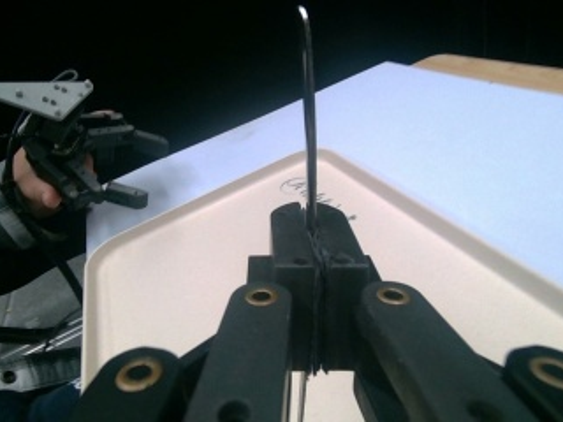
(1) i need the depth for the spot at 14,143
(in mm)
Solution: approximately 370mm
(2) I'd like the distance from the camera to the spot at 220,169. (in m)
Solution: approximately 0.463m
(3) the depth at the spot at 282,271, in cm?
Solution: approximately 7.7cm
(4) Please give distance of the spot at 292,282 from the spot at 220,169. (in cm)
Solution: approximately 39.8cm
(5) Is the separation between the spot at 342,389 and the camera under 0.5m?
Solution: yes
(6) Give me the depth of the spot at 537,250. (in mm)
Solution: approximately 249mm
